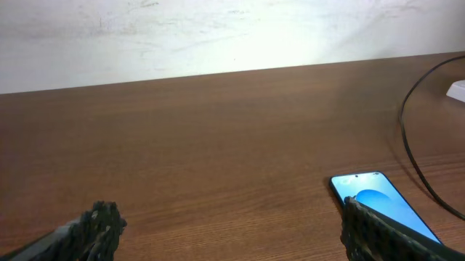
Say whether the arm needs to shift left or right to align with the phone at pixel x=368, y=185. Right.
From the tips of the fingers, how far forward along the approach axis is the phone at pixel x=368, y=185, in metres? ~0.166 m.
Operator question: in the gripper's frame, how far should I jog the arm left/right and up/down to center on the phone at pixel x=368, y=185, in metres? Right by 0.173 m, down by 0.122 m.
